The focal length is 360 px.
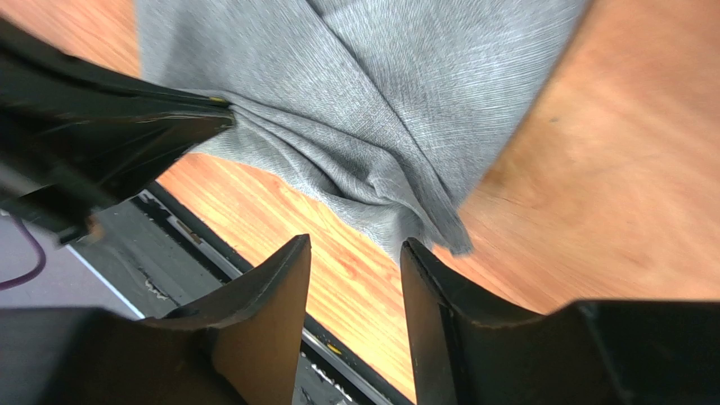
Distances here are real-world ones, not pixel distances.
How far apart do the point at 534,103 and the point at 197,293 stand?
0.961ft

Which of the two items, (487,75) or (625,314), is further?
(487,75)

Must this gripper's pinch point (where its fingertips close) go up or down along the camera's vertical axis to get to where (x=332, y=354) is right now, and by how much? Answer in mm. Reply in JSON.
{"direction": "down", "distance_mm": 108}

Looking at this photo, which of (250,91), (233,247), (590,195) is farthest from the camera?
(233,247)

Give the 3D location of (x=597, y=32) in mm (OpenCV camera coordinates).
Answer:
(94, -66, 140)

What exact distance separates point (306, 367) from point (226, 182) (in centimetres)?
15.7

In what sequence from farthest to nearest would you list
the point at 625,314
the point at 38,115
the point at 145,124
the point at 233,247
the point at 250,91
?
the point at 233,247 > the point at 250,91 > the point at 145,124 > the point at 38,115 > the point at 625,314

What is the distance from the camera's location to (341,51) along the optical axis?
0.182 meters

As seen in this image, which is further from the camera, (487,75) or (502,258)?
(502,258)

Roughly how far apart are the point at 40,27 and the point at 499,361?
389 mm

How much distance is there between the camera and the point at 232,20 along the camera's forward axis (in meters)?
0.206

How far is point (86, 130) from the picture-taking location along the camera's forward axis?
16.2cm

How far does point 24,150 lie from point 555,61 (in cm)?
21.4

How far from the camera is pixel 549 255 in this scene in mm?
177

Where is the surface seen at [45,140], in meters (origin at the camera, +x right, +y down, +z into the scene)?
(-0.128, -0.025, 0.148)

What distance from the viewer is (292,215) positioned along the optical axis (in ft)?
0.783

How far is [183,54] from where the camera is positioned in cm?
23.0

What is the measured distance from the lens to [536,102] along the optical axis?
157 mm

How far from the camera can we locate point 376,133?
0.624 ft

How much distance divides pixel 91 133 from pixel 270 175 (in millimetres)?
98

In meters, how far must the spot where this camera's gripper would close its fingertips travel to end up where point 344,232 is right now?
0.076

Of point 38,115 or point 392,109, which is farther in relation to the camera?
point 392,109

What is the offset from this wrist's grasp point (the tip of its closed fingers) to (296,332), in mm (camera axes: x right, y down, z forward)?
(-19, 27, -28)

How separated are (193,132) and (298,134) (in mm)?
60

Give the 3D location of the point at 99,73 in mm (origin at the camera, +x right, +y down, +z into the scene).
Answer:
(-118, -59, 165)

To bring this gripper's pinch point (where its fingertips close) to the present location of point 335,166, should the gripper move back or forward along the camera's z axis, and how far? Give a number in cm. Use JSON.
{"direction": "forward", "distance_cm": 4.8}

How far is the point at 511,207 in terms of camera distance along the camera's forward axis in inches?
6.96
